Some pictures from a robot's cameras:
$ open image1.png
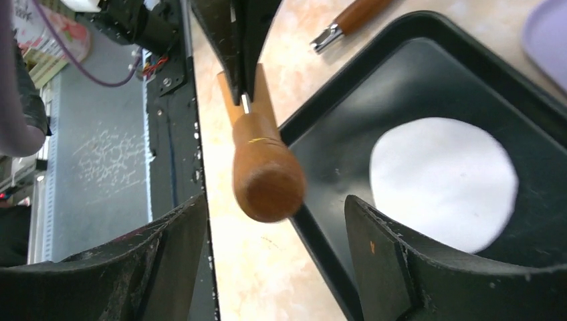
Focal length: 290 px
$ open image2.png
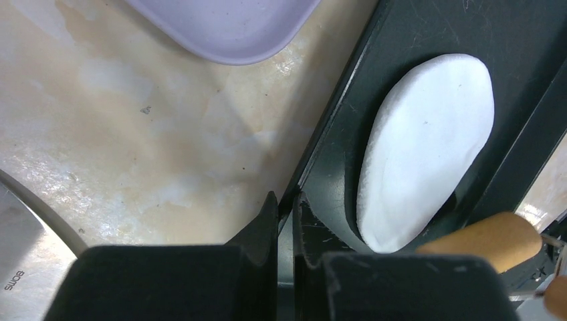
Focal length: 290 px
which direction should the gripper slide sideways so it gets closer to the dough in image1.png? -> right
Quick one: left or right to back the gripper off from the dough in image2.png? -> left
